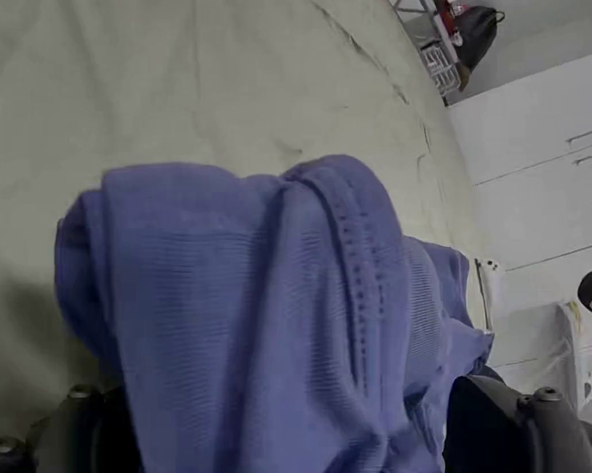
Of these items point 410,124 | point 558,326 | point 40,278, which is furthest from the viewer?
point 558,326

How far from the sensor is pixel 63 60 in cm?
7.9

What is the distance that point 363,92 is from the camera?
314mm

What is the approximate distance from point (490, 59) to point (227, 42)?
260.7 cm

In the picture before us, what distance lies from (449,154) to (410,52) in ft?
1.174

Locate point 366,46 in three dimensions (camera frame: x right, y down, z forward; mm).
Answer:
(94, -265, 394)

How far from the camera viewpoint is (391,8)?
2.958ft

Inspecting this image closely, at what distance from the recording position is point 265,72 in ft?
0.568

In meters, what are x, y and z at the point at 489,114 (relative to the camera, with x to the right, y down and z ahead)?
(0.976, -0.622, 1.380)

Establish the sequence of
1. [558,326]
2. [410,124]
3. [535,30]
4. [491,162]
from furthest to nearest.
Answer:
[535,30]
[491,162]
[558,326]
[410,124]

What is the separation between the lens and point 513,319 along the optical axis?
1.257 metres

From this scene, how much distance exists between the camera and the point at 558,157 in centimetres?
116.6

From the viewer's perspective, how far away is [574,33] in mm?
1479

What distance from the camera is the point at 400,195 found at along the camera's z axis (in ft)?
1.026

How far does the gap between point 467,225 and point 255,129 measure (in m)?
0.681

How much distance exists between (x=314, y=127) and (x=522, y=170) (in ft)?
5.028

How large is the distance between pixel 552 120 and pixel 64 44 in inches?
70.24

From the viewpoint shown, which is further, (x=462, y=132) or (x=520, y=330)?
(x=462, y=132)

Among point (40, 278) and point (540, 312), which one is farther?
point (540, 312)

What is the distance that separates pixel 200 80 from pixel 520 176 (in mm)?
1616

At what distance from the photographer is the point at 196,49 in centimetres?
13.1

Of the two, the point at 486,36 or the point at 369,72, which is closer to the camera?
the point at 369,72

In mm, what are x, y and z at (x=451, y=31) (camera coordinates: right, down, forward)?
(654, -888, 1108)
